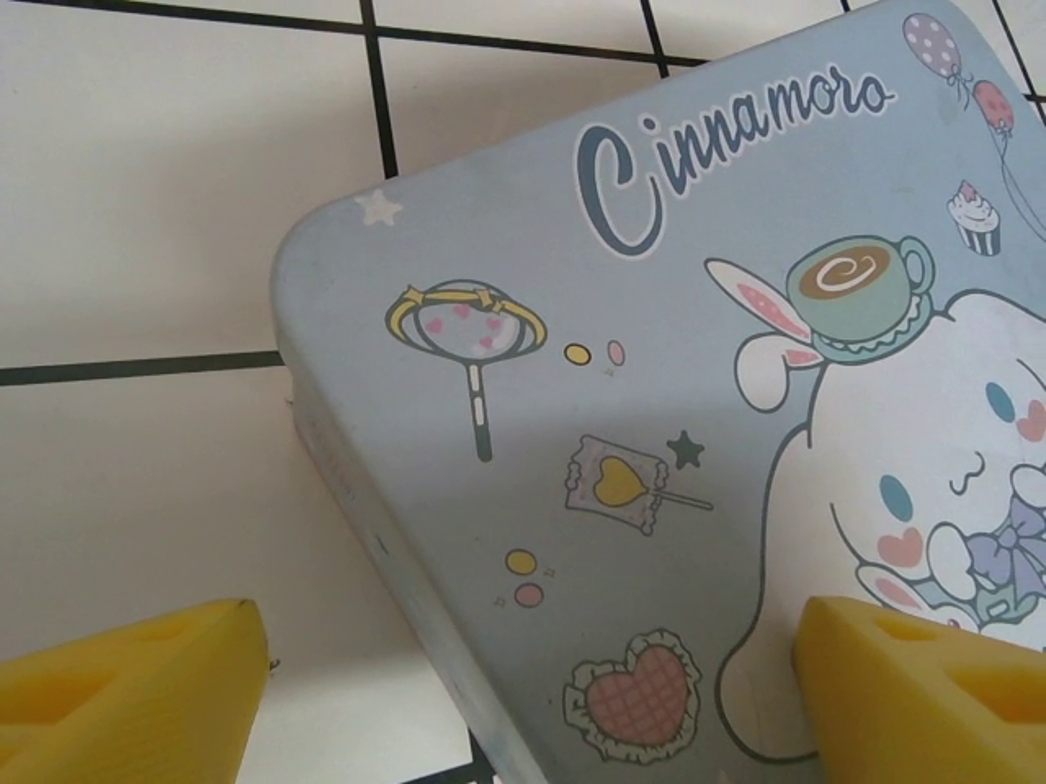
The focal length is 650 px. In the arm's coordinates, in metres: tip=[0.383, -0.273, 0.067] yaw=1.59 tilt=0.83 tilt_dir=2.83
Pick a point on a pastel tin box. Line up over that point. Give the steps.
Pastel tin box: pixel (680, 363)
Spot straight below the gripper: (529, 630)
Offset right in the image ≈ 0.020 m
Offset up in the image ≈ 0.038 m
Image right, in the arm's axes = (cos(yaw), sin(yaw)) = (cos(1.59), sin(1.59)) = (-0.019, 1.000)
Image up, in the arm's axes = (-sin(yaw), cos(yaw)) = (-1.000, -0.019)
Move = offset right * image right + offset up * image up = 0.020 * (-0.019, 1.000) + 0.038 * (-1.000, -0.019) = (-0.038, 0.019) m
Goal = tip + move = (0.383, -0.273) + (-0.038, 0.019) = (0.345, -0.254) m
Distance to move = sqrt((-0.038)^2 + 0.019^2) = 0.042 m
Lined up already (within 0.02 m)? 0.042 >= 0.02, so no
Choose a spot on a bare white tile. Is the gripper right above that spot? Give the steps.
Bare white tile: pixel (169, 146)
Spot straight below the gripper: (529, 630)
Offset right in the image ≈ -0.074 m
Offset up in the image ≈ 0.112 m
Image right, in the arm's axes = (cos(yaw), sin(yaw)) = (cos(1.59), sin(1.59)) = (-0.019, 1.000)
Image up, in the arm's axes = (-sin(yaw), cos(yaw)) = (-1.000, -0.019)
Move = offset right * image right + offset up * image up = -0.074 * (-0.019, 1.000) + 0.112 * (-1.000, -0.019) = (-0.111, -0.076) m
Goal = tip + move = (0.383, -0.273) + (-0.111, -0.076) = (0.272, -0.349) m
Distance to move = sqrt((-0.111)^2 + (-0.076)^2) = 0.135 m
Lined up (within 0.02 m)? 0.135 >= 0.02, so no
